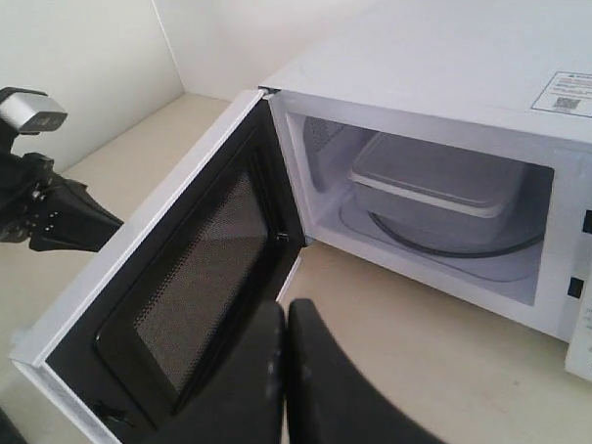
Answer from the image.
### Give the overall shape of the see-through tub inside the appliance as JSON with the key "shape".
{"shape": "rectangular with rounded corners"}

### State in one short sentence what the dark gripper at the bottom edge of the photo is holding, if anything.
The gripper at the bottom edge doesn't appear to be holding anything.

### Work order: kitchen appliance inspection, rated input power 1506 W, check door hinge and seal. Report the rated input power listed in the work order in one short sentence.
The rated input power is 1506 W.

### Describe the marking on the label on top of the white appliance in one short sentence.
The label has small printed text and a square code on it.

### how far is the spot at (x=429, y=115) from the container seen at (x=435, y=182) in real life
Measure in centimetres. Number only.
15.0

